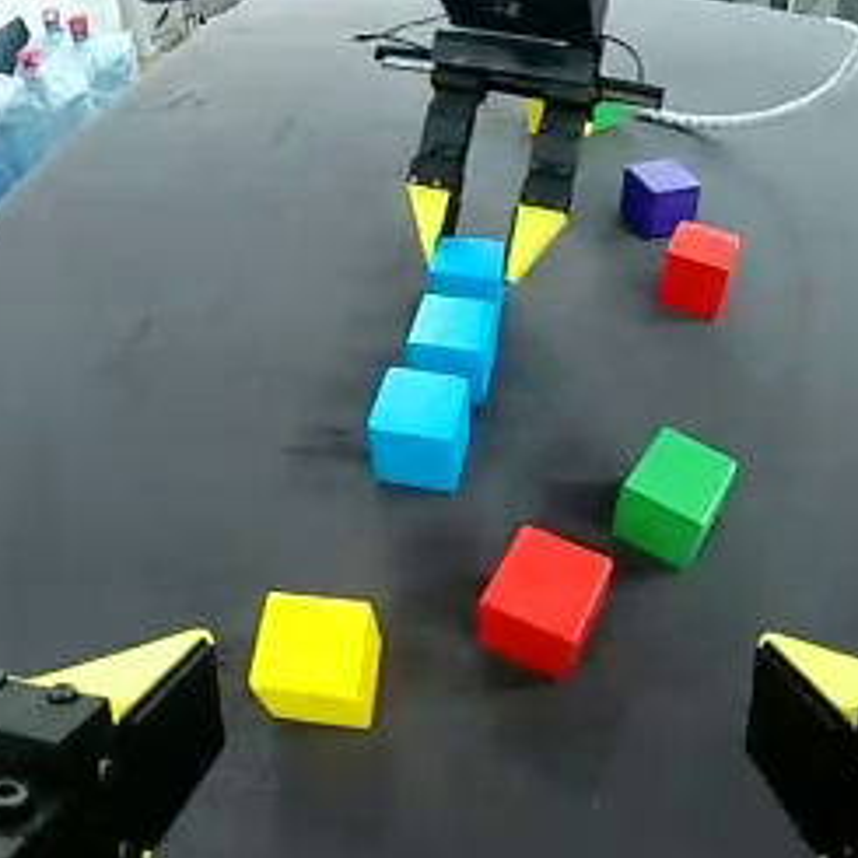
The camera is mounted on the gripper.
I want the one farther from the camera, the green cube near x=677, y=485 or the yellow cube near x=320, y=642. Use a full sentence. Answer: Between the green cube near x=677, y=485 and the yellow cube near x=320, y=642, the object deeper in the scene is the green cube.
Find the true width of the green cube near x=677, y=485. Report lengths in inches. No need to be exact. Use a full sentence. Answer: For the green cube near x=677, y=485, the width is 1 inch.
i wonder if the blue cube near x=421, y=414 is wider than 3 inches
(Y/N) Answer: N.
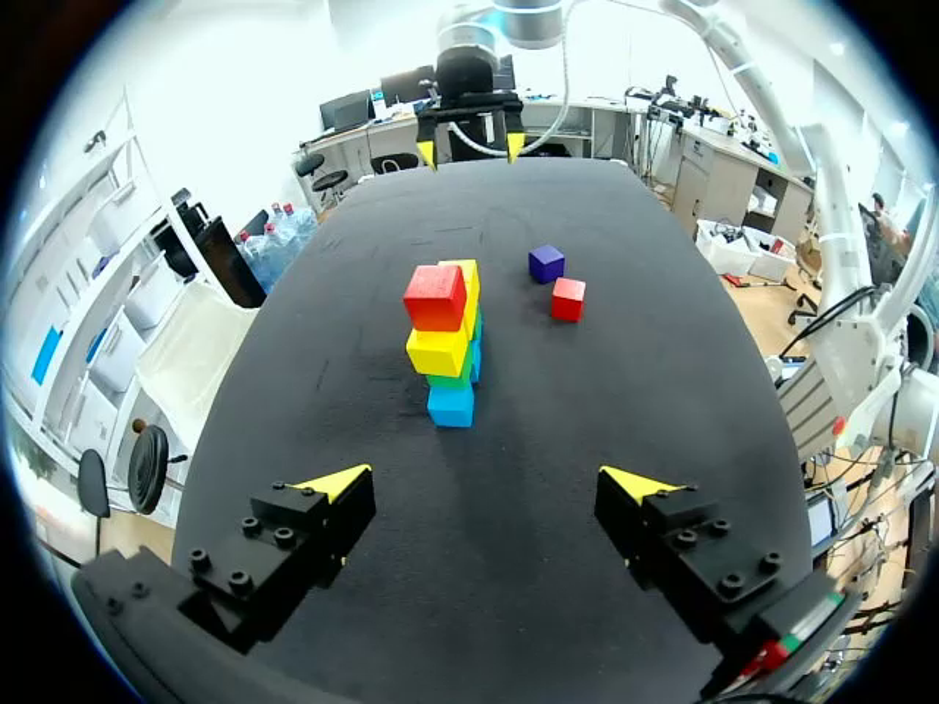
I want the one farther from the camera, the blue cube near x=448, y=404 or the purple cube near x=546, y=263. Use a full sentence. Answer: Between the blue cube near x=448, y=404 and the purple cube near x=546, y=263, the object deeper in the scene is the purple cube.
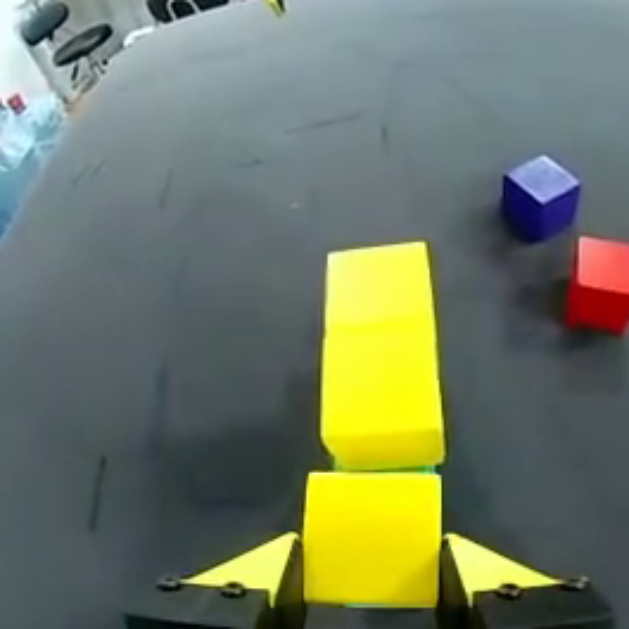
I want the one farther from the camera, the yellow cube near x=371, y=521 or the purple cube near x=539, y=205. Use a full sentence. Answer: Between the yellow cube near x=371, y=521 and the purple cube near x=539, y=205, the object deeper in the scene is the purple cube.
